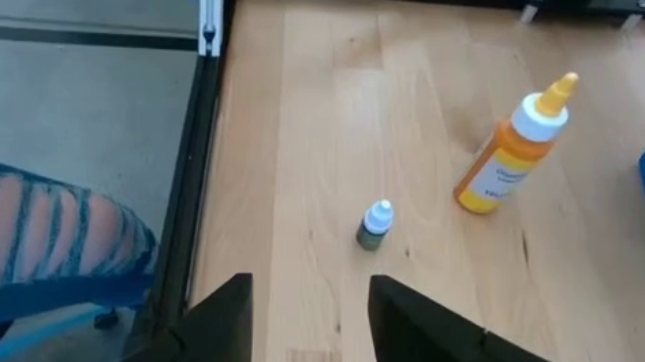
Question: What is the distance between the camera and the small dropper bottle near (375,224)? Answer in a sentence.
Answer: That's 11in.

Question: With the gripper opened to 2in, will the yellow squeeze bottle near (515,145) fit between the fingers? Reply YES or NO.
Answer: YES.

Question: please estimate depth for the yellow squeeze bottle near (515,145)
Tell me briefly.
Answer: Estimated at 11in.

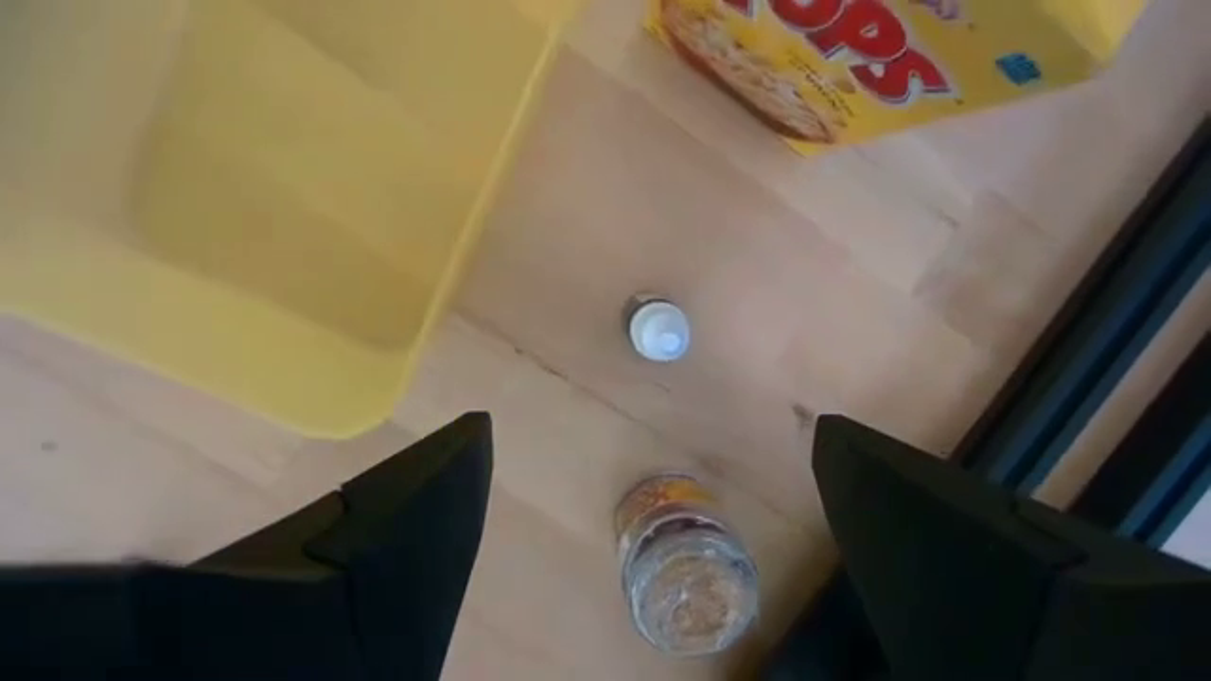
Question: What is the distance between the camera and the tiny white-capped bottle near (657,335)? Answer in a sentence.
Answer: That's 7in.

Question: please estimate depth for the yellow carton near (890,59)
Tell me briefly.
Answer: Estimated at 5in.

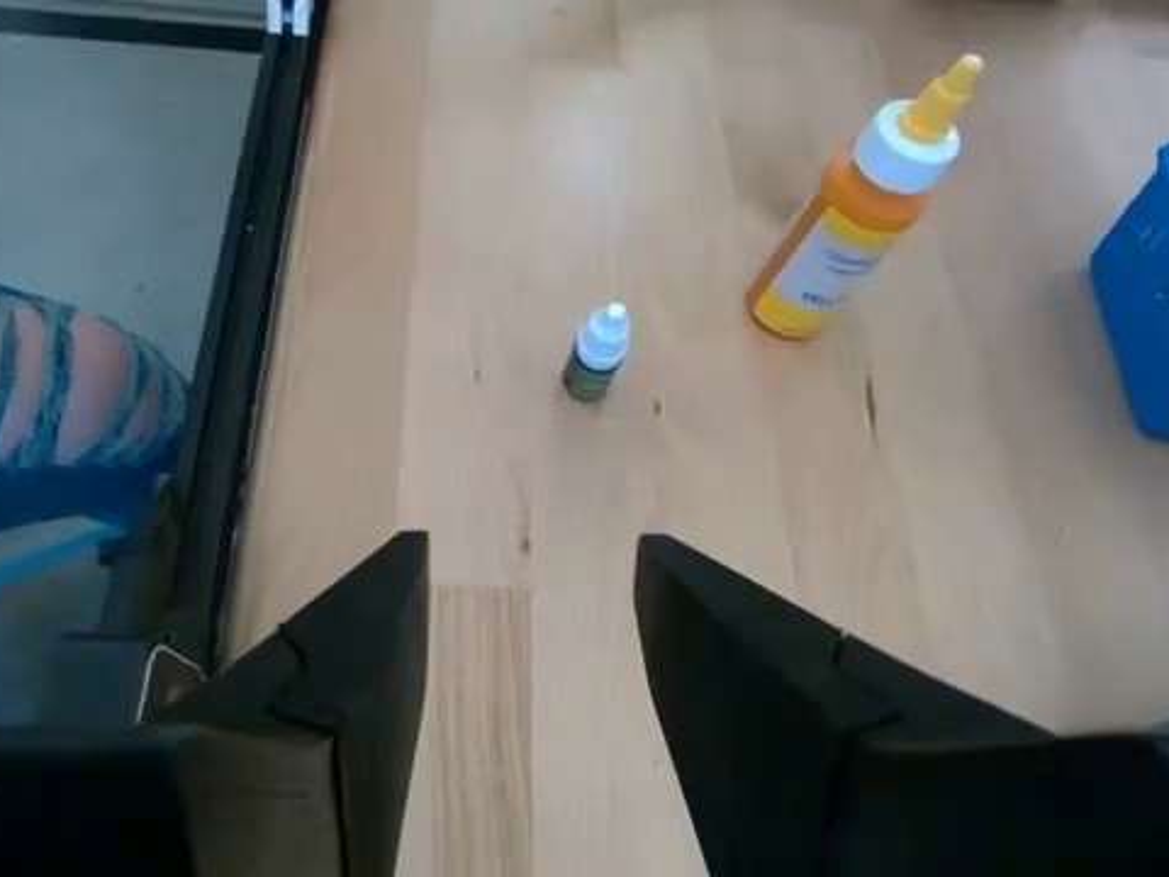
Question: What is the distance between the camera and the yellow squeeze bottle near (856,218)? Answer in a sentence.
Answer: That's 10in.

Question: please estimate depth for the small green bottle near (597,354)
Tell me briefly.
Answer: Estimated at 11in.

